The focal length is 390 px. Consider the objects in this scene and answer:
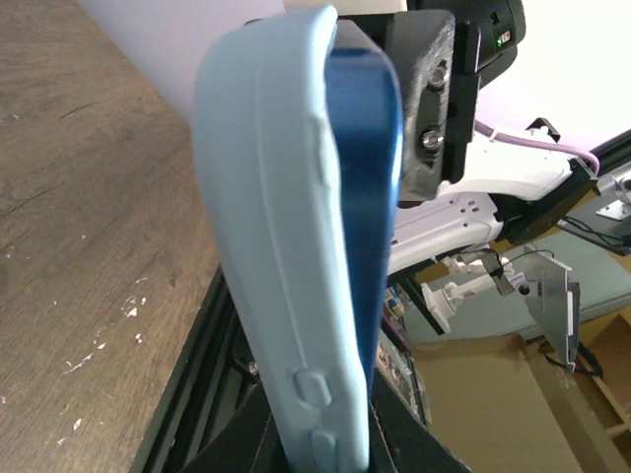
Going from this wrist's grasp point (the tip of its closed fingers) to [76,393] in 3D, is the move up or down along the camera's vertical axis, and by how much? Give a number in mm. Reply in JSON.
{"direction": "down", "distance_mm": 82}

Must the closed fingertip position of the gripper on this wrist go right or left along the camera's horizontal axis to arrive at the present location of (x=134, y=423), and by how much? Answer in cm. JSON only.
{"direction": "left", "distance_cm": 15.4}

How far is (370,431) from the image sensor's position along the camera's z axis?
2.38 inches

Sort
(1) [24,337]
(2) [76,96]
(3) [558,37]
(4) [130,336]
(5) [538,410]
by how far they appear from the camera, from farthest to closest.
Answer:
(5) [538,410] → (3) [558,37] → (2) [76,96] → (4) [130,336] → (1) [24,337]

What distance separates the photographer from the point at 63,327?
308 mm

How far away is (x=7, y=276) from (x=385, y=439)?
0.343 m

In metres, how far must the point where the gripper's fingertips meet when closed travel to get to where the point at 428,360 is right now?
3.654

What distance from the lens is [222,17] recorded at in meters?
0.622

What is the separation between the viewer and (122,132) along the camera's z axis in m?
0.502

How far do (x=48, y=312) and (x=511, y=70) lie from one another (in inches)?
28.53

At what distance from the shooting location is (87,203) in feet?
1.287

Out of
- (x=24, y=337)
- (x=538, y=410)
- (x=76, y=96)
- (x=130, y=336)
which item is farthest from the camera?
(x=538, y=410)

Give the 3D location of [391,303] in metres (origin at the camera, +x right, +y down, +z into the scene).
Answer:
(0.201, 0.175, 1.073)

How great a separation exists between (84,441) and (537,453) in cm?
326.6

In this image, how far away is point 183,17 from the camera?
2.041 feet

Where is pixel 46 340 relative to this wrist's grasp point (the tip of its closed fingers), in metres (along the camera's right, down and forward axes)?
(-0.209, 0.042, 0.197)

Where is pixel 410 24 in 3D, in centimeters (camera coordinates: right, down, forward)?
(3.0, -7.1, 12.6)

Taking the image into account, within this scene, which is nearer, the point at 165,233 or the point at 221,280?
the point at 165,233

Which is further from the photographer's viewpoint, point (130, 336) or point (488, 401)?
point (488, 401)

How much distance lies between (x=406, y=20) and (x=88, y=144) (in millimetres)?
428

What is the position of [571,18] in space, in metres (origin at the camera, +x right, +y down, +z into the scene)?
(0.396, -0.349, 0.601)

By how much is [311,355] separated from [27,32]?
1.920 feet

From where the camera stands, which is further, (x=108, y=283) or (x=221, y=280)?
(x=221, y=280)

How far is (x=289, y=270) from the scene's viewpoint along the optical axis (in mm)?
49

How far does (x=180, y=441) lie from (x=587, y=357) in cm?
377.2

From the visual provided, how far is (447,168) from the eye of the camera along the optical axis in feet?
0.570

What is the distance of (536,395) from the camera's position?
2992mm
